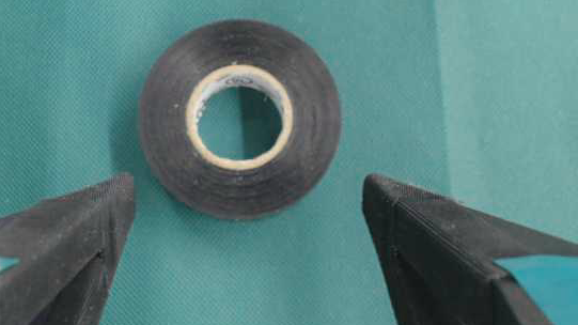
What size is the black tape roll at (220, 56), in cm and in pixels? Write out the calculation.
True size ≈ 6.8 cm
Edges: (140, 119), (340, 119)
Apparent size = 340 − 140 = 200 px
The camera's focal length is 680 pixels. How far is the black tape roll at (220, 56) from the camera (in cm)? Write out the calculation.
Depth = focal length × true size / apparent size = 680 × 6.8 / 200 = 23.1 cm
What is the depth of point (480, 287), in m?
0.10
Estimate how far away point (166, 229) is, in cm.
24.5
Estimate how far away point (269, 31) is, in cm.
23.7
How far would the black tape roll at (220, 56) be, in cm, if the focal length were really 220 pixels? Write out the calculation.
Depth = focal length × true size / apparent size = 220 × 6.8 / 200 = 7.5 cm
